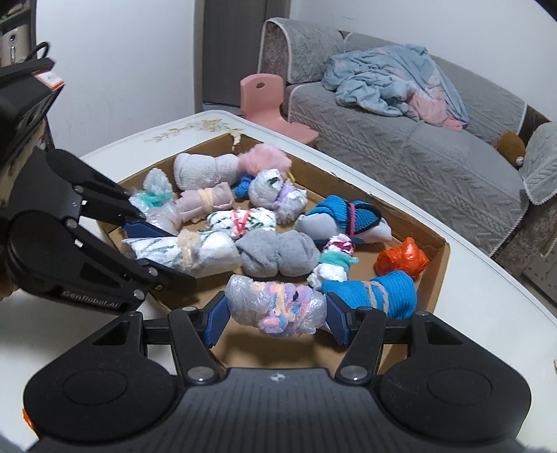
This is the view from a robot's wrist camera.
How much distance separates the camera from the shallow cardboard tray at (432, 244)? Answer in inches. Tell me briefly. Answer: 9.5 in from the camera.
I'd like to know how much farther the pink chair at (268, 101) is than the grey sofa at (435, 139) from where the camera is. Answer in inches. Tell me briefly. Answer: About 9.1 in further away.
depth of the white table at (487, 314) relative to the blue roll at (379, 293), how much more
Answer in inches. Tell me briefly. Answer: by 1.6 in
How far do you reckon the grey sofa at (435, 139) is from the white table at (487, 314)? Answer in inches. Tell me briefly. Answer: Looks like 34.3 in.
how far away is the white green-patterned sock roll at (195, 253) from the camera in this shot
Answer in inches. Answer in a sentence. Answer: The depth is 7.5 in.
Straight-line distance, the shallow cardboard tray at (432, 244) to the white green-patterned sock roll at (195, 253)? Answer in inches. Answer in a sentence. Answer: That's roughly 9.2 in.
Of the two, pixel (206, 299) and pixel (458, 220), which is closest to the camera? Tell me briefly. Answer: Going with pixel (206, 299).
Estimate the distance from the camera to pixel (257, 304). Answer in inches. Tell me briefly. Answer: Close to 4.9 in.
